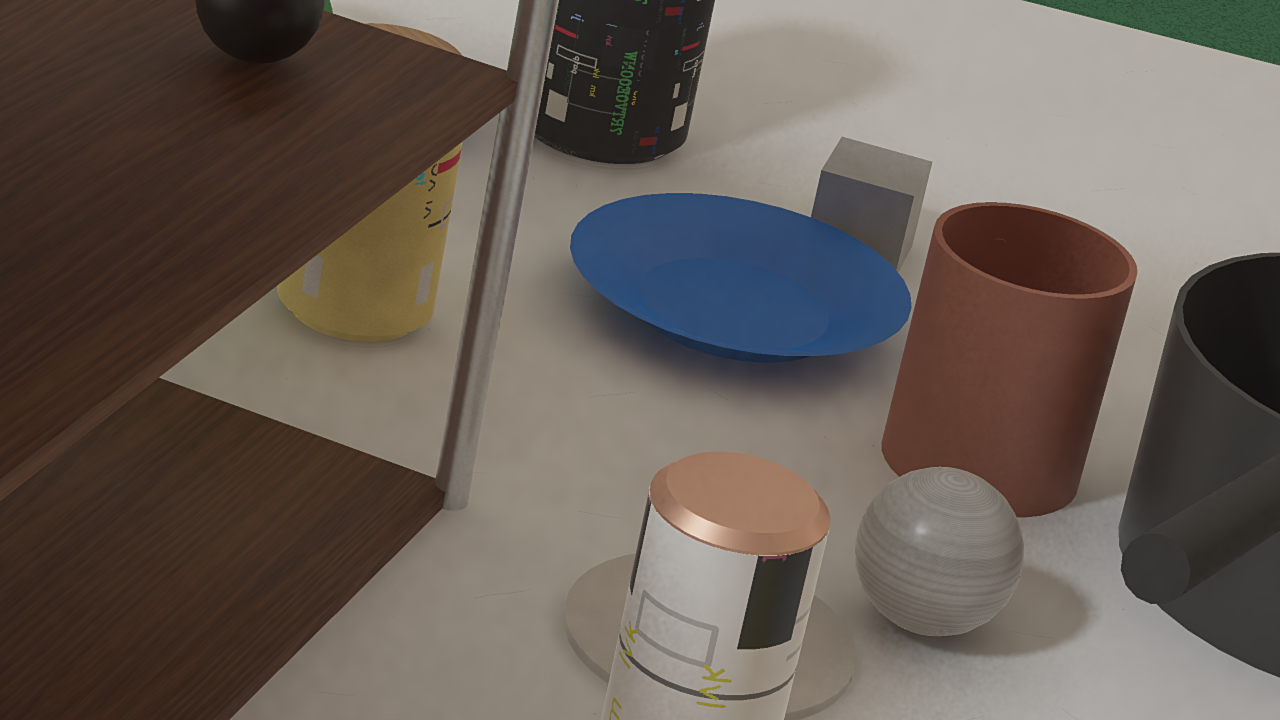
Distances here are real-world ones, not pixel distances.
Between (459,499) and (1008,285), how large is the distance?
0.21 metres

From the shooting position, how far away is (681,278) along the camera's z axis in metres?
1.39

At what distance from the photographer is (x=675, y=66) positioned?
1.47m

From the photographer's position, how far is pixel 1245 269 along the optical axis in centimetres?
128.2

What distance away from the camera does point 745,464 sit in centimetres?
98.7

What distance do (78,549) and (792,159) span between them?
0.50m

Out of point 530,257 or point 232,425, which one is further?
point 530,257

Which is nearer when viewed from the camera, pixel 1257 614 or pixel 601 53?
pixel 1257 614

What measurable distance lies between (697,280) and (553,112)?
0.426ft

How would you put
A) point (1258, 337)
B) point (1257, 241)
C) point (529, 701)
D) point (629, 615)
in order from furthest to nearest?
point (1257, 241) → point (1258, 337) → point (529, 701) → point (629, 615)

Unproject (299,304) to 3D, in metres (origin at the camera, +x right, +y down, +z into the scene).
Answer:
(-0.130, -0.021, 1.292)

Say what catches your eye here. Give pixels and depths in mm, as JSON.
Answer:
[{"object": "mug", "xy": [1010, 351], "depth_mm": 1235}, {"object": "block", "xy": [873, 196], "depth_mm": 1417}]

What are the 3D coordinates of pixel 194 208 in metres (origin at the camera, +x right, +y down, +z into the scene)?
(-0.131, -0.045, 0.997)

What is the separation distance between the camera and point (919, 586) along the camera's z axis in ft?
3.77

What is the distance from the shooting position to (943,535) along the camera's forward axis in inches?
45.14

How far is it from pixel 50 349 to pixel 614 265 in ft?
1.60

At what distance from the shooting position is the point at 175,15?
3.676ft

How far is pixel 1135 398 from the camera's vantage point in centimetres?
137.4
